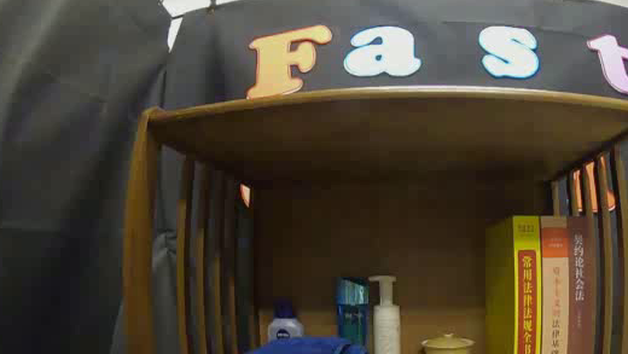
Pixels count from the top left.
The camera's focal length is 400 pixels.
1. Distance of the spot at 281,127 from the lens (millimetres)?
Approx. 495 millimetres
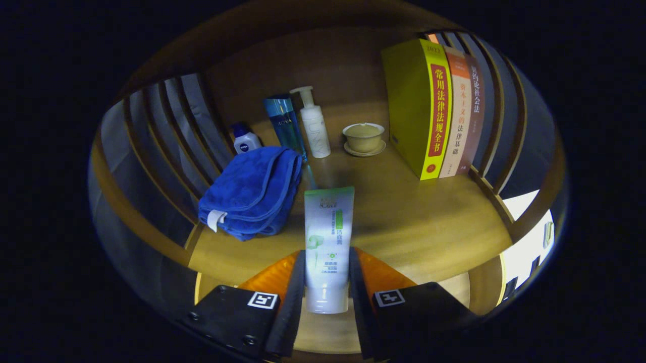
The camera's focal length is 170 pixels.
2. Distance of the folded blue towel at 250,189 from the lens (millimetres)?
Approx. 239 millimetres
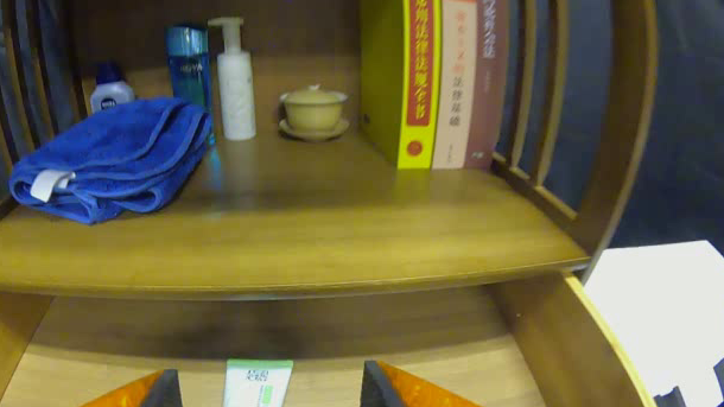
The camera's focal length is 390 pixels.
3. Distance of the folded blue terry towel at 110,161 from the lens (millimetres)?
Approx. 282 millimetres
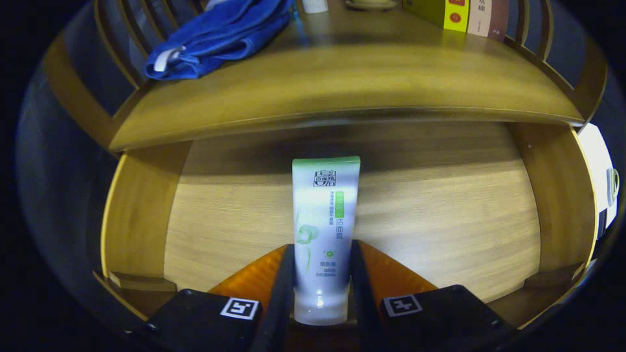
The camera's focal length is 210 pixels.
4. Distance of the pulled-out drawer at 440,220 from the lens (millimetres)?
Approx. 229 millimetres
